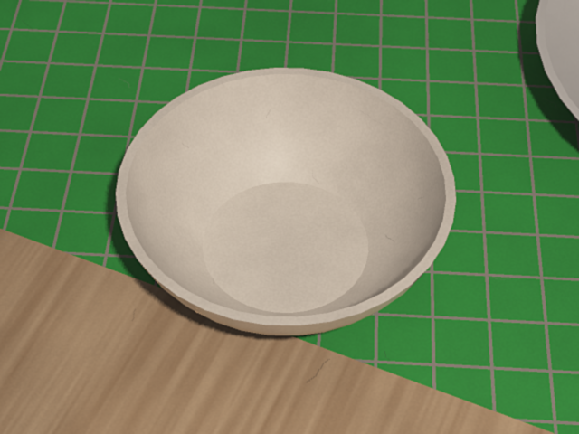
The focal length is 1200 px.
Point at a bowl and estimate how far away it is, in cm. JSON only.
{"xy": [286, 200], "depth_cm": 40.1}
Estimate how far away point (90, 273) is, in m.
0.386
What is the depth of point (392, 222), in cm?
38.8
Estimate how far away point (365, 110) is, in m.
0.396
